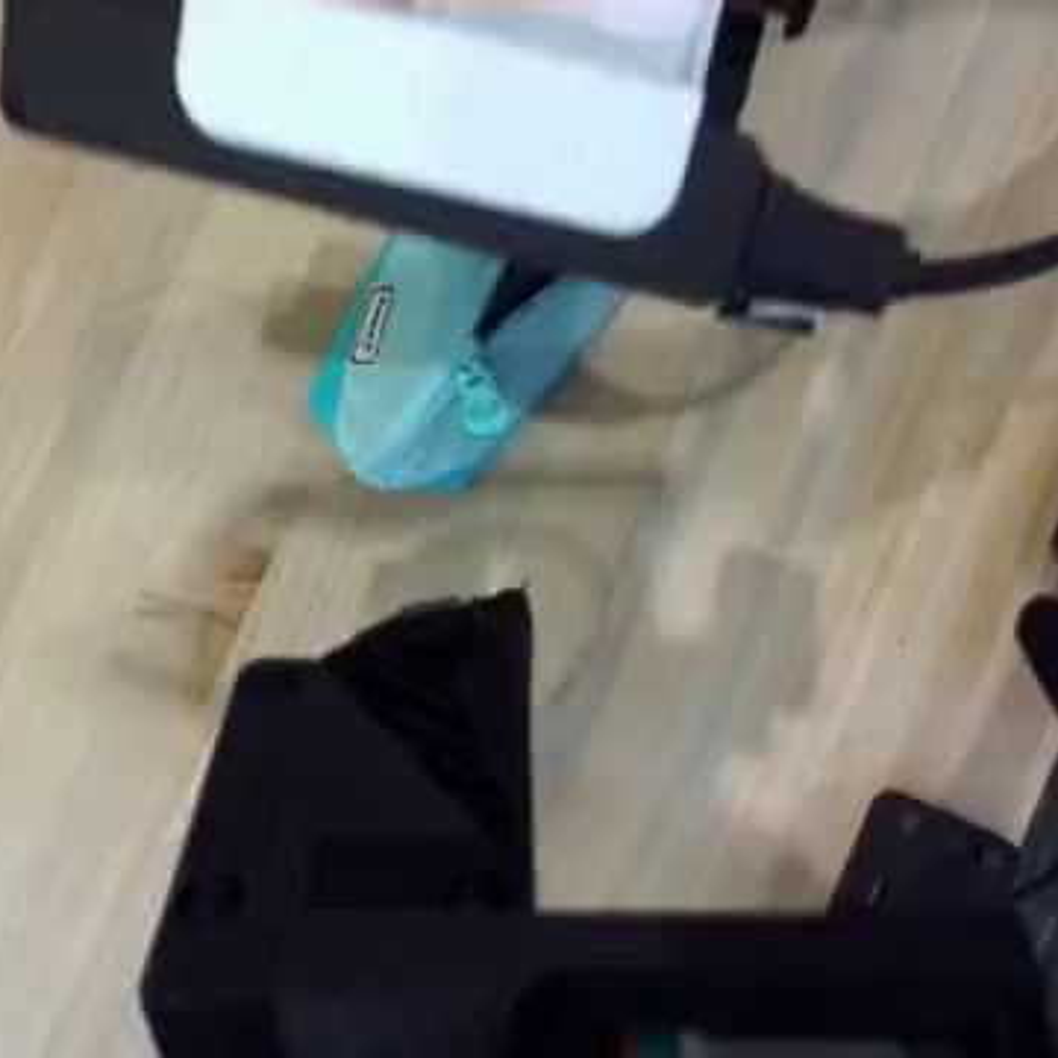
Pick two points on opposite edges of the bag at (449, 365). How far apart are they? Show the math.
True size ≈ 8.9 cm
Edges: (347, 314), (536, 409)
Size in the image = √((536 - 347)² + (409 - 314)²) = 212 px
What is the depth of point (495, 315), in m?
0.391
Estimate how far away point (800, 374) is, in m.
0.488
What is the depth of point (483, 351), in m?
0.390
